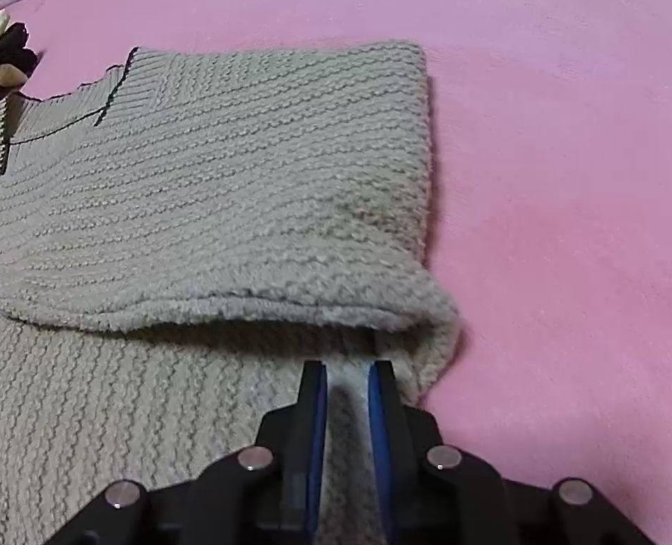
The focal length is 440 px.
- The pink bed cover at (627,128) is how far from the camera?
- 7.1 in
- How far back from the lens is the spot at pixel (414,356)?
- 5.5 in
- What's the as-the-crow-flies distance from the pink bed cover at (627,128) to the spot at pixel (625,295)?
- 4.0 in
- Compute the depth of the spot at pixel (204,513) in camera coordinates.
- 2.5 in
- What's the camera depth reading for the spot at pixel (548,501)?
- 2.7 in
